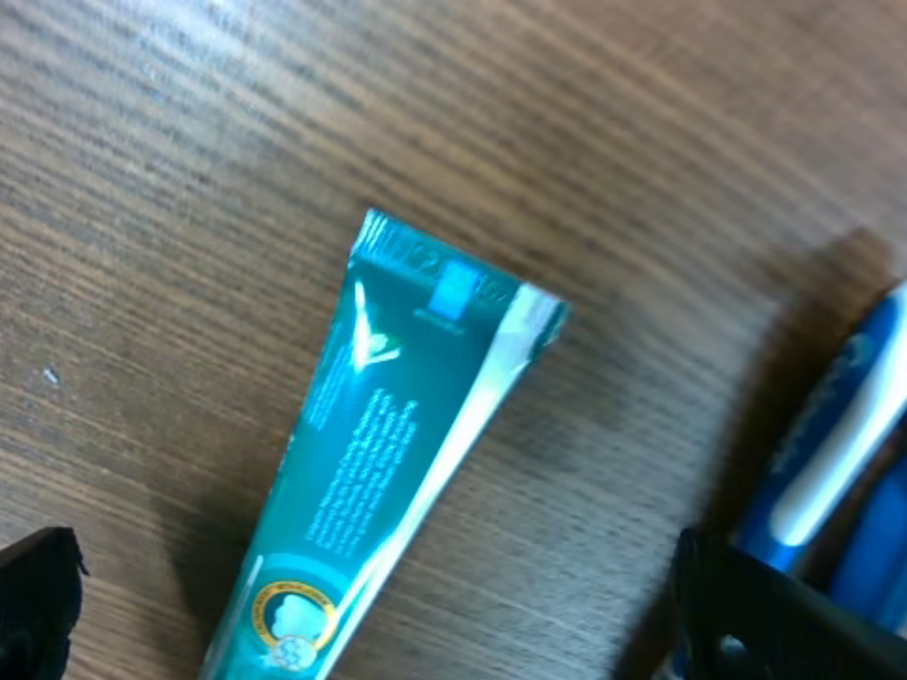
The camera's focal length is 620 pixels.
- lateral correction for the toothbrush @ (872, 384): right
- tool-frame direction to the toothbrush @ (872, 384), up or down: up
